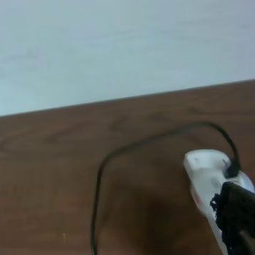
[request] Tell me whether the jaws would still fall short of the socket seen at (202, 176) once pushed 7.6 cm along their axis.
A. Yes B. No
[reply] A.
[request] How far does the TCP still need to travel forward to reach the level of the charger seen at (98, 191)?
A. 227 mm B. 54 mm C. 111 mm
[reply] A.
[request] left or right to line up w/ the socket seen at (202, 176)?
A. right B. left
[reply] A.
